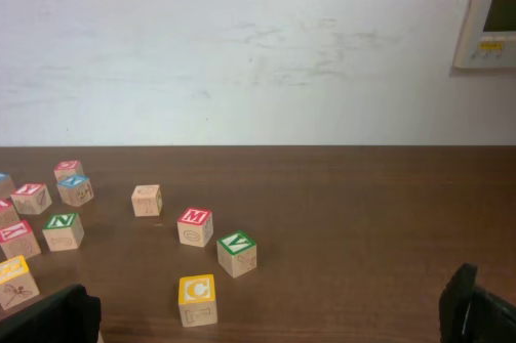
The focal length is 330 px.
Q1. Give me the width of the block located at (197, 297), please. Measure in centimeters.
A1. The width of the block located at (197, 297) is 3.1 centimeters.

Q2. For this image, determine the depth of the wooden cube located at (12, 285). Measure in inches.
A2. From where the picture was taken, the wooden cube located at (12, 285) is about 11.8 inches away.

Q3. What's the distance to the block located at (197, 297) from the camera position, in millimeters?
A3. Looking through the camera, the block located at (197, 297) is about 279 millimeters away.

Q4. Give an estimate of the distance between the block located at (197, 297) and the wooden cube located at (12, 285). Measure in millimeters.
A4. A string stretched from the block located at (197, 297) to the wooden cube located at (12, 285) would measure 174 millimeters.

